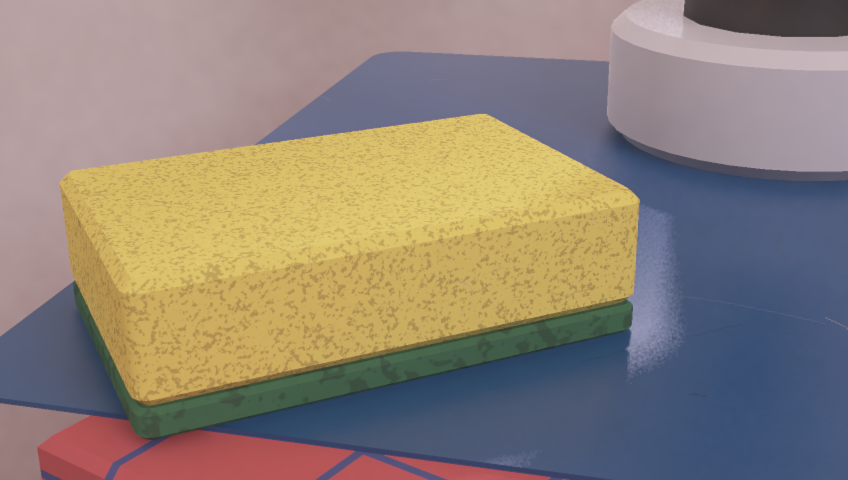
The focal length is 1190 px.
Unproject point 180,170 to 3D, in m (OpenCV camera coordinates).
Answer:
(-0.049, -0.014, 0.239)

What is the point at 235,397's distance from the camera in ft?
0.66

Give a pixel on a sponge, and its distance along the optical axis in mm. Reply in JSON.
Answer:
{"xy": [340, 265], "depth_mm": 201}

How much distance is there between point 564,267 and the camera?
0.727ft

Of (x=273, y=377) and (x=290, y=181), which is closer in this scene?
(x=273, y=377)

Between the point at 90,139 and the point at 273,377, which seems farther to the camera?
the point at 90,139

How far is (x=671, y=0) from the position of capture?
372mm

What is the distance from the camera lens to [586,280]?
22.5cm

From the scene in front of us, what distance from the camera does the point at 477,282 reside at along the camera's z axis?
0.703 feet

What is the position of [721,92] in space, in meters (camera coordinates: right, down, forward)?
(0.078, -0.039, 0.313)

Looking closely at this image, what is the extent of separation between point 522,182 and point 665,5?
0.16 metres

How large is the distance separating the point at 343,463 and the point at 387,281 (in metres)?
0.03

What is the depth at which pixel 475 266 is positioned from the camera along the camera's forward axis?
0.699 ft

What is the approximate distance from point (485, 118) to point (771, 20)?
0.10 m

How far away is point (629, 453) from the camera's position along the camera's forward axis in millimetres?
193

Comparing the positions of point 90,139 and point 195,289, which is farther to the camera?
point 90,139

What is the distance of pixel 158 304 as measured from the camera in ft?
0.62

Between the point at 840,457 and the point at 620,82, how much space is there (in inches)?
6.79
